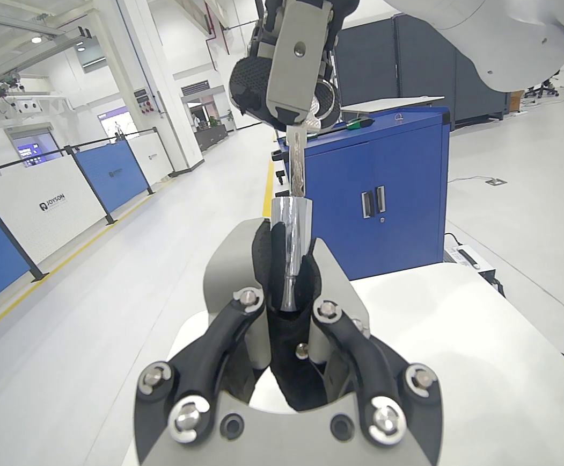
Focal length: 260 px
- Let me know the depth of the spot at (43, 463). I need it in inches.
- 35.6 inches.
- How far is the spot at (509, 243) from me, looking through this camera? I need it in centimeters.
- About 144.1 centimeters from the camera.
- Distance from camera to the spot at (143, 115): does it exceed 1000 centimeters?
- no
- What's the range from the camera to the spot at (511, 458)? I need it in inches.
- 8.6 inches.
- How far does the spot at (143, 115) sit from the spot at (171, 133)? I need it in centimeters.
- That's roughly 63.3 centimeters.
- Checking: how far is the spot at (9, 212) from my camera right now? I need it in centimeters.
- The depth is 249.5 centimeters.
